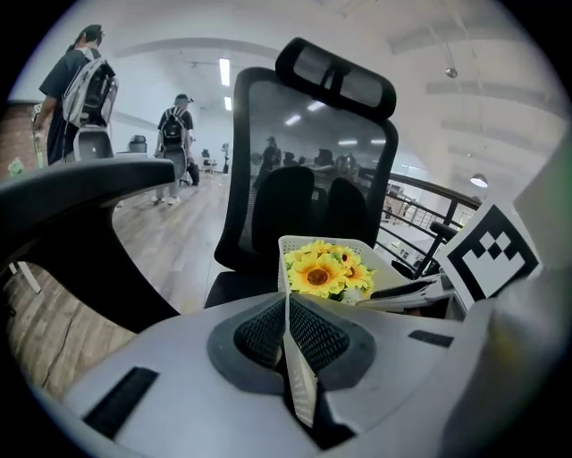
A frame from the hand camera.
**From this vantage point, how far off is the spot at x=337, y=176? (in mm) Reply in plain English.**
The z-distance from the camera to the spot at x=337, y=176 is 328 millimeters.

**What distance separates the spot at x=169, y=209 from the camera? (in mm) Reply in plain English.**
The spot at x=169, y=209 has a depth from the camera of 1486 millimeters.

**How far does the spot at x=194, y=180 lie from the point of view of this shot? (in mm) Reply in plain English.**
In this image, the depth of the spot at x=194, y=180 is roughly 2679 millimeters.

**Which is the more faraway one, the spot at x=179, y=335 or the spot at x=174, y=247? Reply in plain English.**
Of the spot at x=179, y=335 and the spot at x=174, y=247, the camera is farther from the spot at x=174, y=247.

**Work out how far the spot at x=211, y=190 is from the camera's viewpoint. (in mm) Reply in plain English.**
The z-distance from the camera to the spot at x=211, y=190 is 2703 millimeters.

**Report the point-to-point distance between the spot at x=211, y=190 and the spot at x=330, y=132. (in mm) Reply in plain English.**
The spot at x=330, y=132 lies at a distance from the spot at x=211, y=190 of about 3049 millimeters.

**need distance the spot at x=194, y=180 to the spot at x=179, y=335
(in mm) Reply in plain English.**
The 3D distance between the spot at x=194, y=180 and the spot at x=179, y=335 comes to 3557 millimeters.

